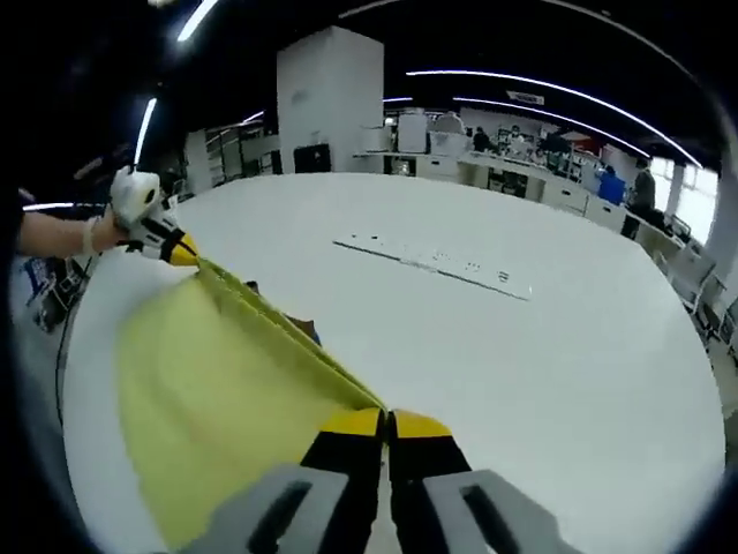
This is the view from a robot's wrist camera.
How far back from the lens is the point at <202, 170>?
[1] 2141cm [2] 394cm [3] 1218cm [4] 692cm
[2]
Any idea how far the garment @ <208, 392> is from the long white strip @ <438, 263>?
[1] 17cm [2] 29cm
[2]
I'm wondering how far the point at <329, 195> is from the table @ <554, 381>.
[1] 132cm [2] 67cm [3] 260cm [4] 34cm
[2]
Taking depth into account, what's the distance between the white pillar @ <329, 102> and the point at <249, 358>?
[1] 607cm [2] 283cm
[2]
